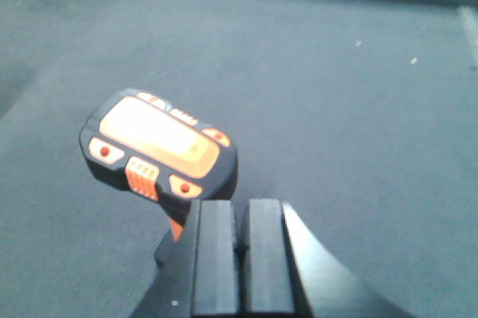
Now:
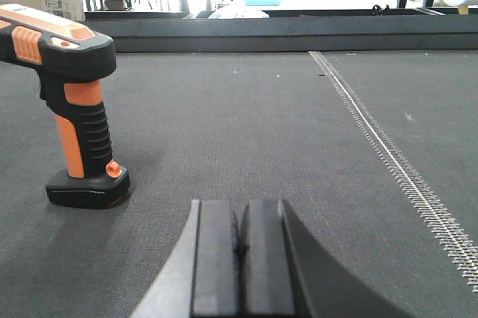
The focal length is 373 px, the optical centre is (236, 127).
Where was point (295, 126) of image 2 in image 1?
[429, 176]
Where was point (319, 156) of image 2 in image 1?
[455, 247]
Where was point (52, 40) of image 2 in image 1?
[171, 181]
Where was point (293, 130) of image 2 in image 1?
[426, 184]
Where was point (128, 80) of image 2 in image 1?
[233, 46]
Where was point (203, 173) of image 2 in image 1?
hidden
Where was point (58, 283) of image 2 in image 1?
out of view
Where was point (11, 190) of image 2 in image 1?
[124, 234]
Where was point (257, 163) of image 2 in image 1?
[377, 245]
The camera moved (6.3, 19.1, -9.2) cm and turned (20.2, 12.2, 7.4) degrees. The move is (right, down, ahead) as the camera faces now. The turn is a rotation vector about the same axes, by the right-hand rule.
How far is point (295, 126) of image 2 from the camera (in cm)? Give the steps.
In image 1: (429, 176)
Lens distortion: small
Corrected for the turn = (429, 176) rotated by (-20.2, -12.2, -7.4) degrees = (363, 289)
Parallax in y = 289 - 126 = 163 px
Pixels from centre = 289 - 127 = 162 px
Depth = (focal length × move down - pixels from centre × move ahead) / parallax = (373 × 19.1 - 162 × (-9.2)) / 163 = (7124.3 - (-1490.4)) / 163 = 8614.7 / 163 = 52.9 cm
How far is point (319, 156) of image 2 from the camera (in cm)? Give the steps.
In image 1: (455, 247)
Lens distortion: small
Corrected for the turn = (455, 247) rotated by (-20.2, -12.2, -7.4) degrees = (409, 365)
Parallax in y = 365 - 156 = 209 px
Pixels from centre = 365 - 127 = 238 px
Depth = (focal length × move down - pixels from centre × move ahead) / parallax = (373 × 19.1 - 238 × (-9.2)) / 209 = (7124.3 - (-2189.6)) / 209 = 9313.9 / 209 = 44.6 cm
